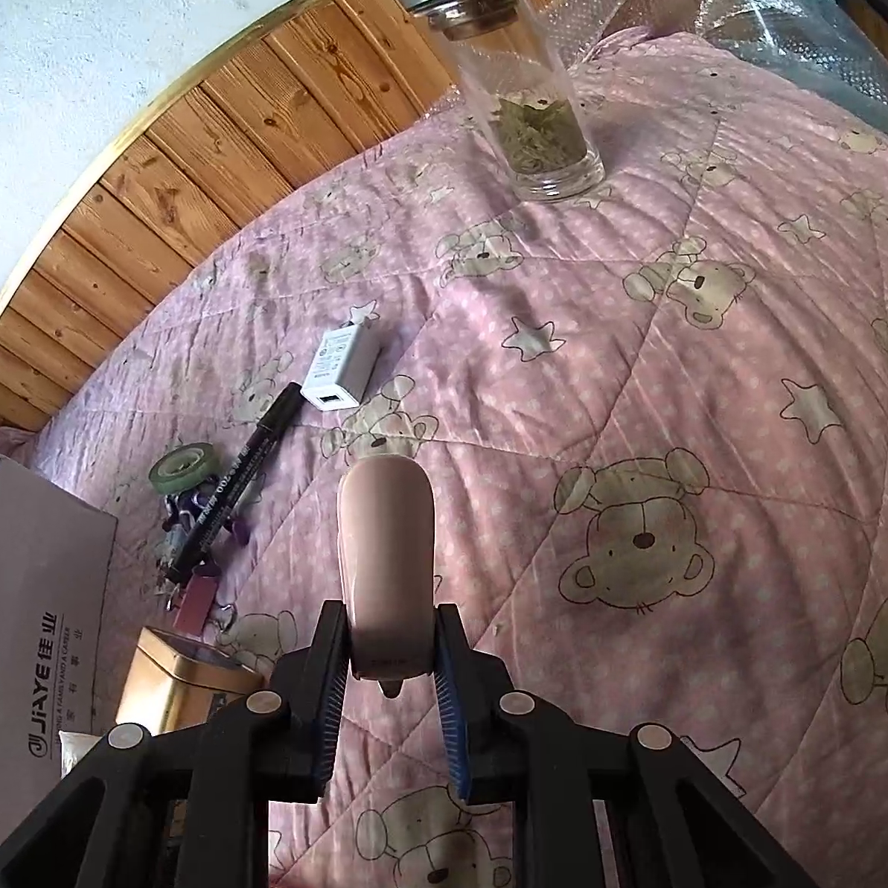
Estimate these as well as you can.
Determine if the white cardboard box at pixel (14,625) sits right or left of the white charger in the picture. left
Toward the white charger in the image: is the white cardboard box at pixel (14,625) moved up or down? up
